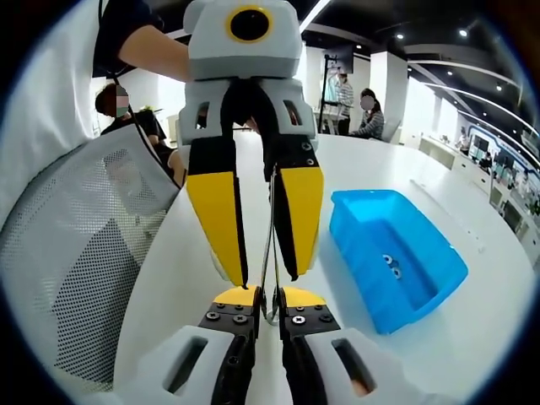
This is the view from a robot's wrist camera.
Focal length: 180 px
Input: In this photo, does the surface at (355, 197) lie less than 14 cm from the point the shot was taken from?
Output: No
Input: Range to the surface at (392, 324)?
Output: Depth: 9.3 cm.
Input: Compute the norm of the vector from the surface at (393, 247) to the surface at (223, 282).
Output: roughly 21.2 cm
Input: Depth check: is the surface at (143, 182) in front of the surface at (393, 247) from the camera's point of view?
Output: No
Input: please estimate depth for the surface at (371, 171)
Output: The surface at (371, 171) sits about 40.5 cm away.
